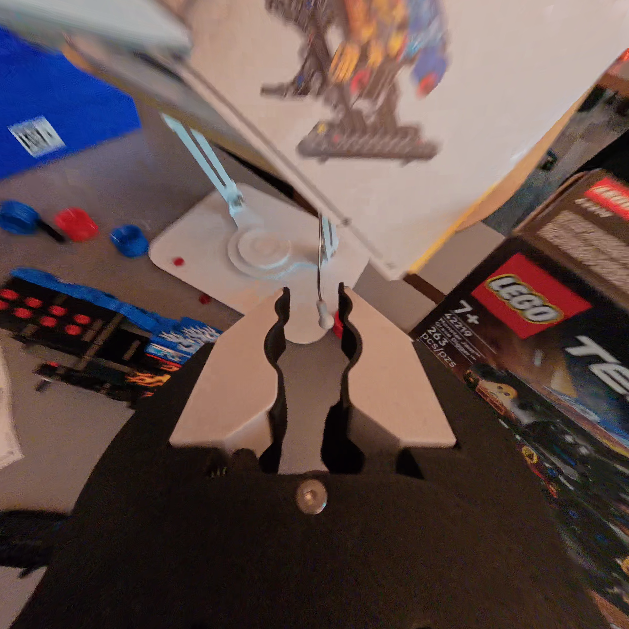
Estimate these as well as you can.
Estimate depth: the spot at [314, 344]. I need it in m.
0.273
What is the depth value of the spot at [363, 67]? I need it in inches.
3.9
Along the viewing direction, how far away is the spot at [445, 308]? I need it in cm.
14.4
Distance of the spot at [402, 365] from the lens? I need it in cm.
8.4
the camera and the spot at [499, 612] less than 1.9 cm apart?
no
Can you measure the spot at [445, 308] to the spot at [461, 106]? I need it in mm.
89
